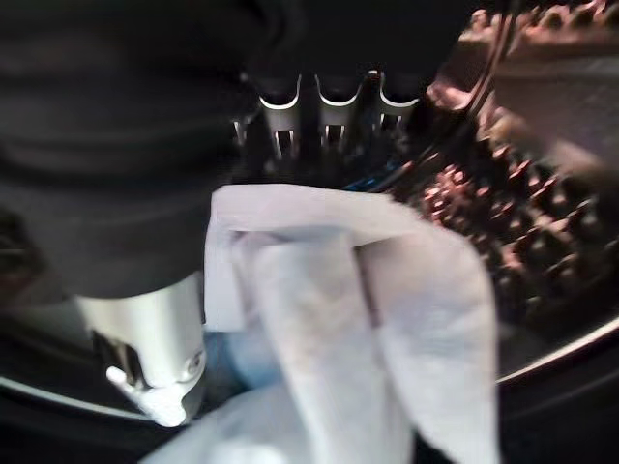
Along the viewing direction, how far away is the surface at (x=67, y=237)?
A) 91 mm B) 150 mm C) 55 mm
C)

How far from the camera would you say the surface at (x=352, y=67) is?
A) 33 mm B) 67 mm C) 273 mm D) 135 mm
B)

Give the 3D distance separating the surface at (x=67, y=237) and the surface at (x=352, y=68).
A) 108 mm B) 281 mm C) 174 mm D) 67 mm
D)

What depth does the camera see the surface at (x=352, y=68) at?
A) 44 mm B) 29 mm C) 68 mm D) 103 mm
C)

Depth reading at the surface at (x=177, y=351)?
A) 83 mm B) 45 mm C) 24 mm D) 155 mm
A)

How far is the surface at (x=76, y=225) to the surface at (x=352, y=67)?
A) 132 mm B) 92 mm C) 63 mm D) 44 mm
C)

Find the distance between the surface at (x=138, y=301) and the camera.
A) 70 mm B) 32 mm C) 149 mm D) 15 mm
A)

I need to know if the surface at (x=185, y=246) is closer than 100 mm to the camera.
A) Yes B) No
A)

